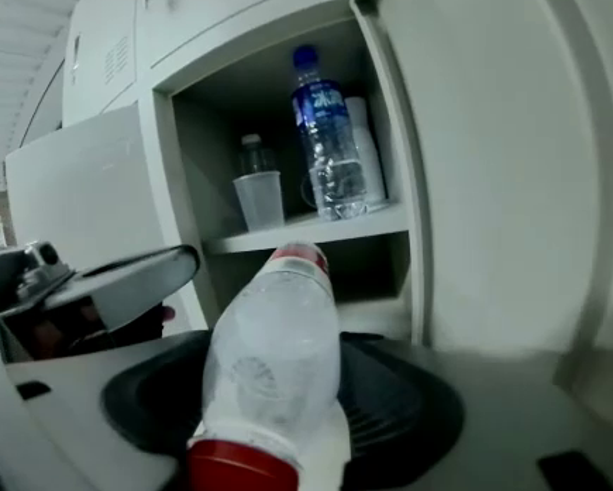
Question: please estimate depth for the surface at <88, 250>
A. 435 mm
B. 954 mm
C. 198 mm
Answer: C

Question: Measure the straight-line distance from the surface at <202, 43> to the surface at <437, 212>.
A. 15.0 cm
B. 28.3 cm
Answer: B

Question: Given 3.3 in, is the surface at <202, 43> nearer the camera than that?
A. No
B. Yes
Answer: A

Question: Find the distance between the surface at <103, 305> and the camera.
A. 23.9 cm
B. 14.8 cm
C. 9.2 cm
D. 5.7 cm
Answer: C

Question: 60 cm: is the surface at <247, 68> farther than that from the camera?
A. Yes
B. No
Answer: B

